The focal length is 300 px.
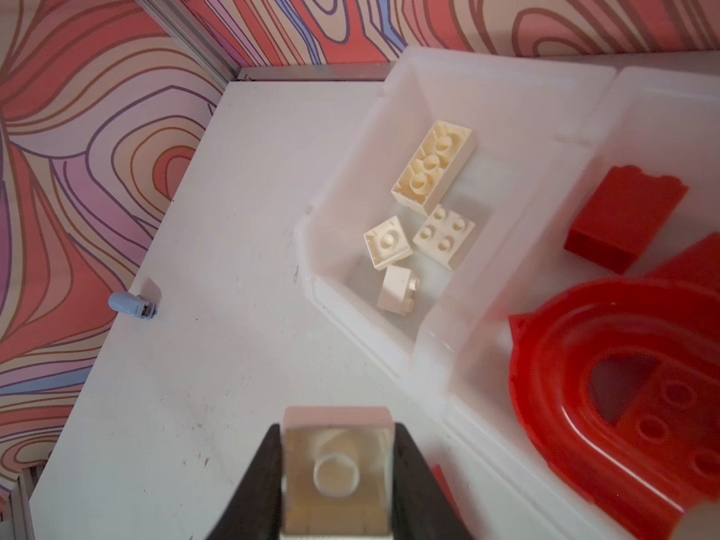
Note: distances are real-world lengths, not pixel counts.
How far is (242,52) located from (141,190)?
0.271 m

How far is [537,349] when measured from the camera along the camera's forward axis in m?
0.165

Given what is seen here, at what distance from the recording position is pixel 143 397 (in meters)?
0.367

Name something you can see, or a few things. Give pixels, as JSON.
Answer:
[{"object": "white brick", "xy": [339, 471]}]

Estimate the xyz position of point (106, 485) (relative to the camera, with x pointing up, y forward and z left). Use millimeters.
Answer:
(-255, 354, 321)

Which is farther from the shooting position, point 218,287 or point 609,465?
point 218,287

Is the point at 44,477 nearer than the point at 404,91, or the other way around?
the point at 404,91

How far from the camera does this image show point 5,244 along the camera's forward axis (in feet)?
1.216

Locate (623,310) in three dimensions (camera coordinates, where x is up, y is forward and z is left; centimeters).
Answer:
(-1.7, 15.0, -11.9)

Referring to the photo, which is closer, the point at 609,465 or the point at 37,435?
the point at 609,465

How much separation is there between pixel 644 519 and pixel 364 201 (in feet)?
0.705

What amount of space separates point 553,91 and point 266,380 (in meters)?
0.293

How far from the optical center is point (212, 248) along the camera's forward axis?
1.268 ft

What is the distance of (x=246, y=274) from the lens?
0.343m

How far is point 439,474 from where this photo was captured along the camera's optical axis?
0.668ft

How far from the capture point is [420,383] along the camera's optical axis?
7.15 inches

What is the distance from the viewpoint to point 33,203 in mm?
380

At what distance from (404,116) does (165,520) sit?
427 millimetres
